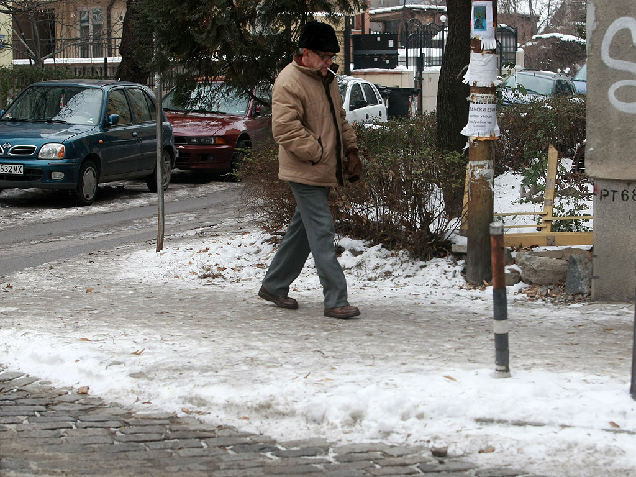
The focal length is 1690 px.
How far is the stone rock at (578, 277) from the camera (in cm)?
1326.9
